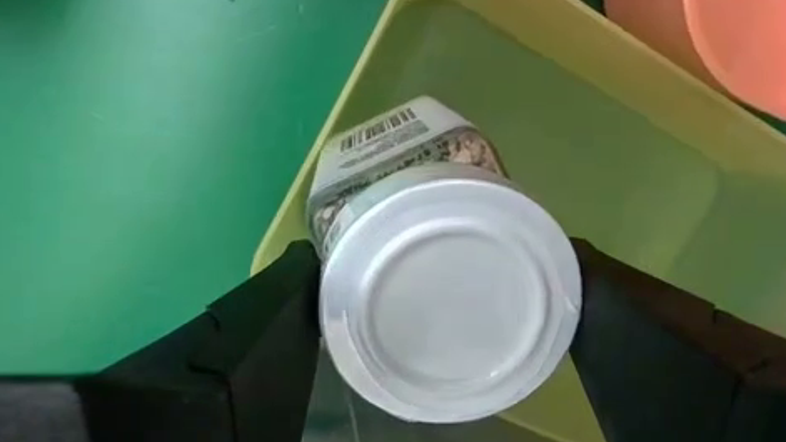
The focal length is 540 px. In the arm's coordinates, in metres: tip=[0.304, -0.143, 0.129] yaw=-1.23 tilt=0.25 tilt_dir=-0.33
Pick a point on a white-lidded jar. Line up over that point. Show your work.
White-lidded jar: pixel (448, 287)
Spot straight below the gripper: (438, 269)
Offset right in the image ≈ -0.003 m
Offset up in the image ≈ 0.002 m
Image right, in the arm's axes = (cos(yaw), sin(yaw)) = (cos(-1.23), sin(-1.23)) = (0.334, -0.942)
Image up, in the arm's axes = (-sin(yaw), cos(yaw)) = (0.942, 0.334)
Move = offset right × image right + offset up × image up = -0.003 × (0.334, -0.942) + 0.002 × (0.942, 0.334) = (0.001, 0.003) m
Target = tip + move = (0.304, -0.143) + (0.001, 0.003) = (0.305, -0.140) m
Distance to move = √(0.001² + 0.003²) = 0.003 m
Already lined up (within 0.02 m)? 0.003 < 0.02, so yes
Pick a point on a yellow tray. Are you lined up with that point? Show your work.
Yellow tray: pixel (634, 154)
Spot straight below the gripper: (438, 269)
Offset right in the image ≈ 0.117 m
Offset up in the image ≈ 0.008 m
Image right, in the arm's axes = (cos(yaw), sin(yaw)) = (cos(-1.23), sin(-1.23)) = (0.334, -0.942)
Image up, in the arm's axes = (-sin(yaw), cos(yaw)) = (0.942, 0.334)
Move = offset right × image right + offset up × image up = 0.117 × (0.334, -0.942) + 0.008 × (0.942, 0.334) = (0.047, -0.108) m
Target = tip + move = (0.304, -0.143) + (0.047, -0.108) = (0.351, -0.251) m
Distance to move = √(0.047² + (-0.108)²) = 0.118 m
Lined up (within 0.02 m)? 0.118 ≥ 0.02, so no
